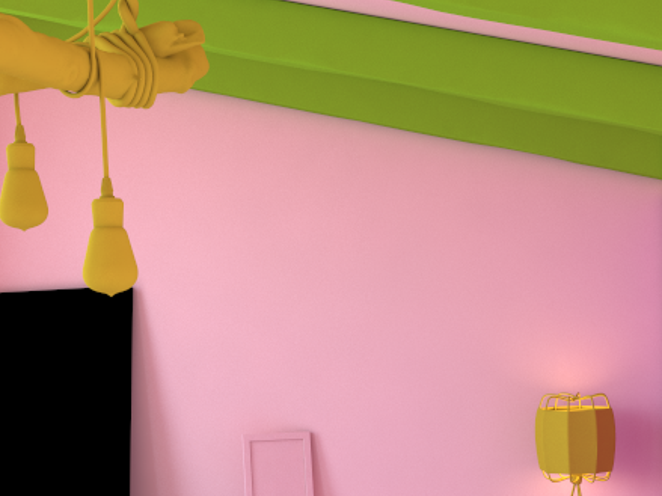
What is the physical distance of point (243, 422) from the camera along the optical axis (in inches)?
320

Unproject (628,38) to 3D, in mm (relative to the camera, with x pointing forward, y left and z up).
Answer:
(4275, -901, 632)

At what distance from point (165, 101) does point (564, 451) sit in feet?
10.5

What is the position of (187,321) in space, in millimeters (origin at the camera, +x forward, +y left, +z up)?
(8198, 881, -453)

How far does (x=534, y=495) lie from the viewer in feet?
25.7

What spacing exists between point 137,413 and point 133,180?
1.45 metres

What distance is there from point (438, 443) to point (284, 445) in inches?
36.0

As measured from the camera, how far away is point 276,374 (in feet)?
26.6

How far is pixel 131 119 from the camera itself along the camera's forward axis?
8317 millimetres

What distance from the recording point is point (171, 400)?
819cm

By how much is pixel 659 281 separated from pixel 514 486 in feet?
4.68

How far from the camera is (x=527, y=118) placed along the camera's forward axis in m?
7.80

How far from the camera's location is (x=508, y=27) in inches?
231

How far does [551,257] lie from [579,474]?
1272 mm

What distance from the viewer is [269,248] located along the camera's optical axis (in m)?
8.14

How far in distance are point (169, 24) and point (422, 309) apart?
17.7 feet

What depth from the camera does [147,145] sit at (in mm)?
8297

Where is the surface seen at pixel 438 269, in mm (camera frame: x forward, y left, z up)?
(7975, -624, -130)
